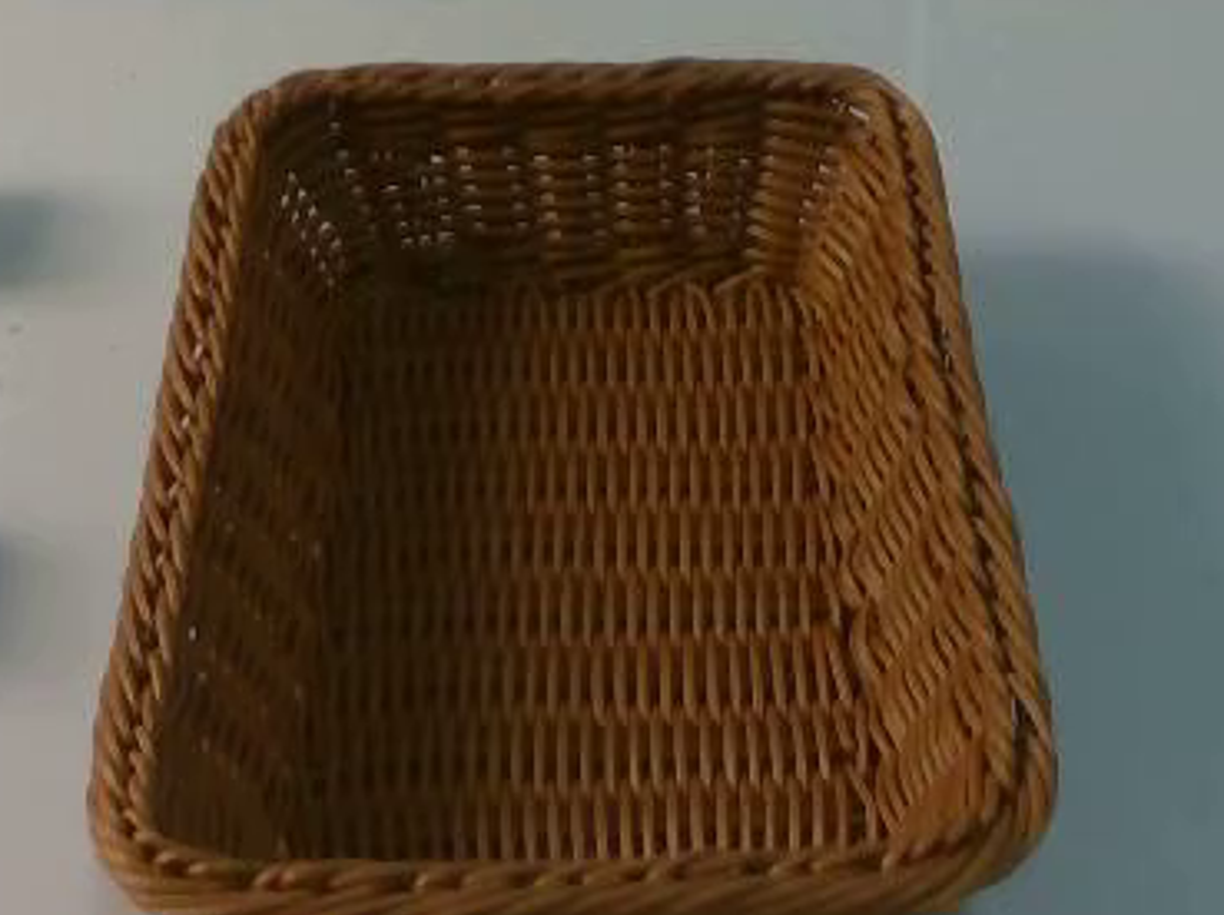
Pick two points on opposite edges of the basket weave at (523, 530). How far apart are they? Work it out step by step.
Real size ≈ 19.6 cm
Endpoints: (137, 535), (1009, 524)
Size in the image = √((1009 - 137)² + (535 - 524)²) = 872 px
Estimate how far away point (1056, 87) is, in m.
0.682
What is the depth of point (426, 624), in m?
0.522
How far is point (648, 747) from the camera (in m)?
0.494
